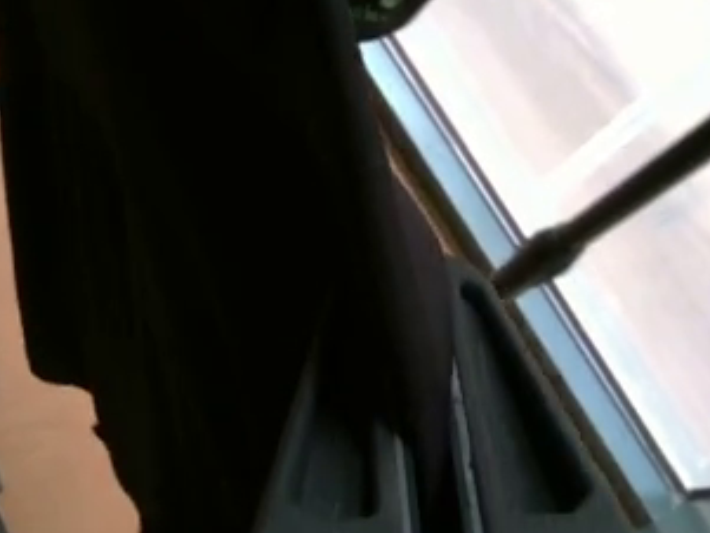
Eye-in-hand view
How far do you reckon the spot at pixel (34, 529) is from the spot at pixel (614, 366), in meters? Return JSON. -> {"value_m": 0.984}
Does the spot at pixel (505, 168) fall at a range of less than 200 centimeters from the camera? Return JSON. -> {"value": true}
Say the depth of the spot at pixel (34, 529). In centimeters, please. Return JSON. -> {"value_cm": 105.7}
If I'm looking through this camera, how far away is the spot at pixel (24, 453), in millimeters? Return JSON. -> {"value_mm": 1089}
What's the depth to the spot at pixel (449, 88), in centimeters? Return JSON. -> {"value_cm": 139.1}
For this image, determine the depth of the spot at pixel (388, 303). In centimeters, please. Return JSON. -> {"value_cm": 9.8}
